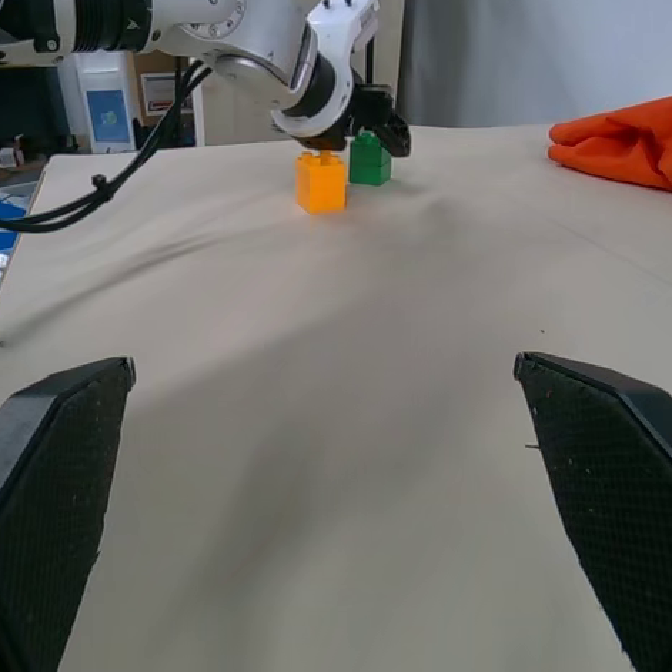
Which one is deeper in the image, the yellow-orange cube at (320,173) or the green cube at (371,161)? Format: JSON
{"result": "green cube"}
